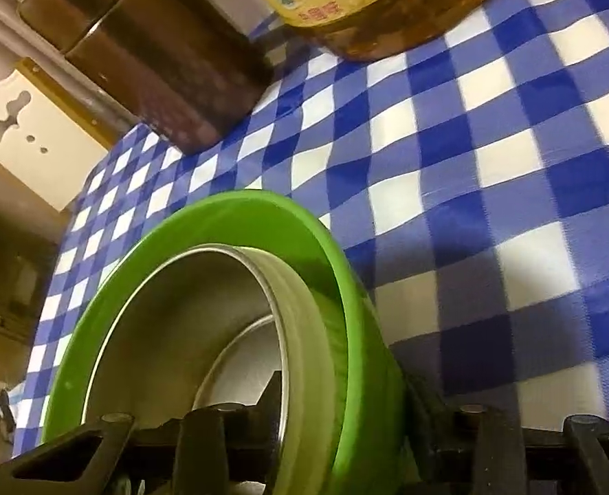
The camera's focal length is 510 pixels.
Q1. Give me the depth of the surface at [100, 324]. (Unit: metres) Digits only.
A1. 0.203

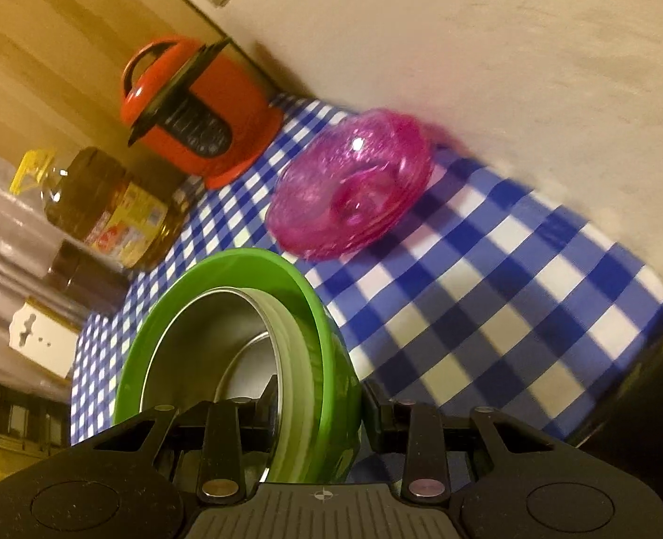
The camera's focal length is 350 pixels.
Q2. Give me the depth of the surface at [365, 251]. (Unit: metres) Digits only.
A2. 0.362

